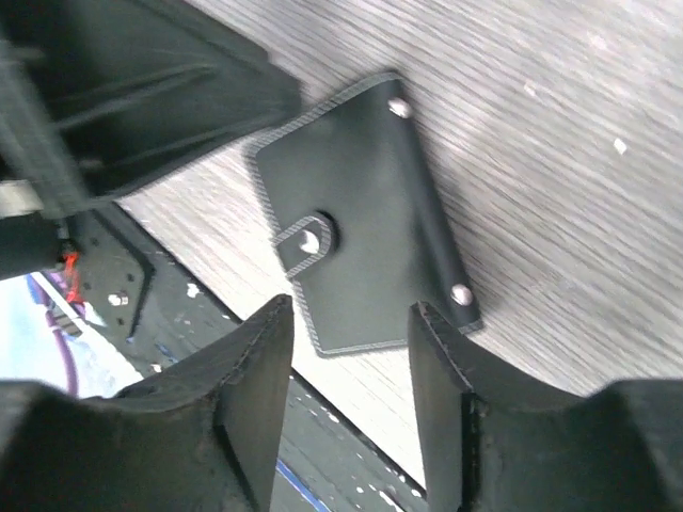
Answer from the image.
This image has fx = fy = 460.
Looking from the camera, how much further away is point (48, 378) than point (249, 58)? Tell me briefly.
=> Roughly 28.3cm farther from the camera.
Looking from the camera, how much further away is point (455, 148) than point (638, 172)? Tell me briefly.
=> Roughly 3.1cm farther from the camera.
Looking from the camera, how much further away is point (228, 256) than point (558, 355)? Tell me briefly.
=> Roughly 8.8cm farther from the camera.
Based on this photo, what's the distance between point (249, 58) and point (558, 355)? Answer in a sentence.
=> The distance is about 15.1cm.
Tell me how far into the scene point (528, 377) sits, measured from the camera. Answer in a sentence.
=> It's about 8.4cm away.
